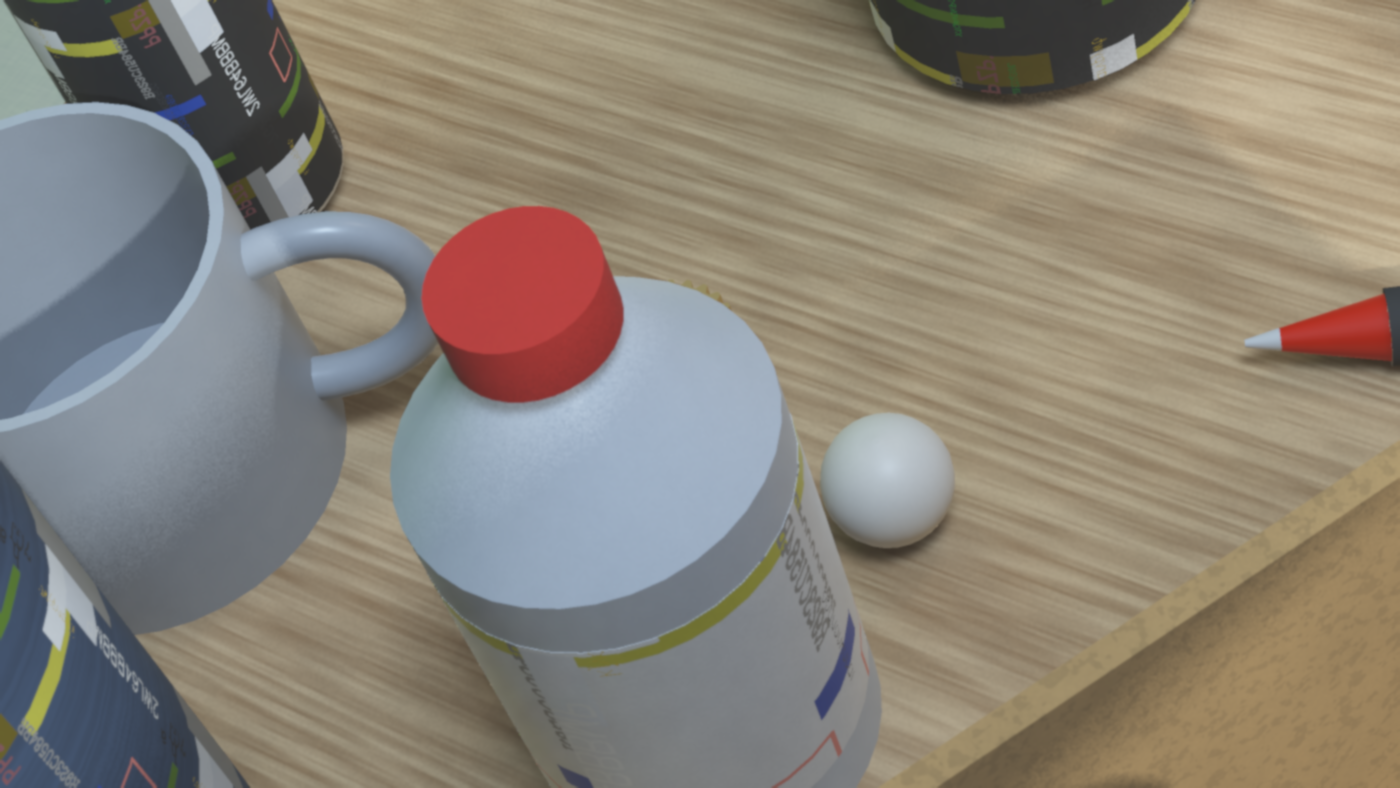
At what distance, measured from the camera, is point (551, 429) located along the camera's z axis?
1.365 ft

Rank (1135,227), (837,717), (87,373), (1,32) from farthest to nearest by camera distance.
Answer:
(1,32) > (87,373) > (1135,227) > (837,717)

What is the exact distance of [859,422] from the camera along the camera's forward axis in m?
0.53

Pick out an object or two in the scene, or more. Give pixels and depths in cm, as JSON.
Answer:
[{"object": "mug", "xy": [207, 393], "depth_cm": 52.9}, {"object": "ball", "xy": [887, 480], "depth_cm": 51.6}]

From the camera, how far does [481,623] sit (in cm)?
44.0

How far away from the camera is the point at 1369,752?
0.43 m

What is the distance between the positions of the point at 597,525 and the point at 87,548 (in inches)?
6.46

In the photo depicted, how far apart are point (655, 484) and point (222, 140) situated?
0.21 meters

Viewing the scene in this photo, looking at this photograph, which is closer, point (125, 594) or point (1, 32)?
point (125, 594)

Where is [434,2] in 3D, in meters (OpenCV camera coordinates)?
(-0.068, -0.101, 0.667)

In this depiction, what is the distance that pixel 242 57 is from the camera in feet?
1.92

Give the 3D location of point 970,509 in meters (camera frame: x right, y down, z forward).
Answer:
(0.056, 0.024, 0.537)

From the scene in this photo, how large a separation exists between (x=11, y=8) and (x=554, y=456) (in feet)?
0.72

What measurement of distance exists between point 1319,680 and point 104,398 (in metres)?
0.24

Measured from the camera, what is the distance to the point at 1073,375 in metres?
0.55

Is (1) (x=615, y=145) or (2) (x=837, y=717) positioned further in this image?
(1) (x=615, y=145)

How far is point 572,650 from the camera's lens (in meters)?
0.43

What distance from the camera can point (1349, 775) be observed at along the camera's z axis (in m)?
0.44
